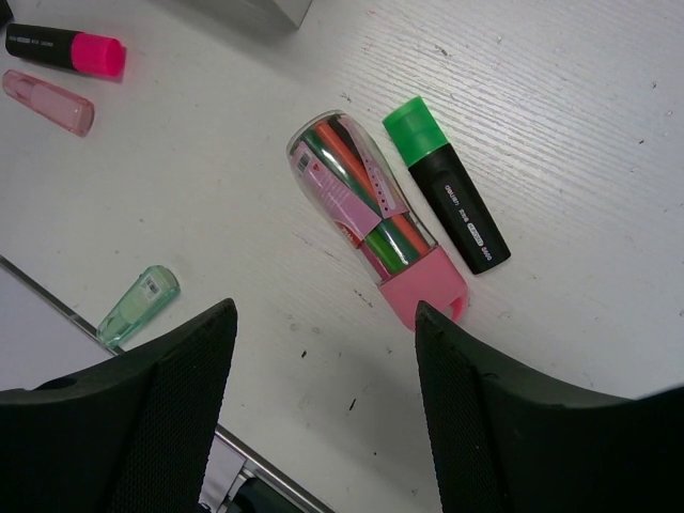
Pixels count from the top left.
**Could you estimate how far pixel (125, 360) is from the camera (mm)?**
The range from the camera to pixel (125, 360) is 91 millimeters.

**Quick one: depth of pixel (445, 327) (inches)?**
The distance between the lens and pixel (445, 327) is 4.6 inches.

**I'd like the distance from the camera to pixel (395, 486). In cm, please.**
Pixel (395, 486) lies at roughly 27.7 centimeters from the camera.

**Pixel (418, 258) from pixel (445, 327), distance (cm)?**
The vector from pixel (418, 258) to pixel (445, 327) has a length of 10.7 centimeters.

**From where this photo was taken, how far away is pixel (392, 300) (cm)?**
Pixel (392, 300) appears at a camera distance of 22.8 centimeters.

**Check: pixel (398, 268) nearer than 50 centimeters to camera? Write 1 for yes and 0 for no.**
1

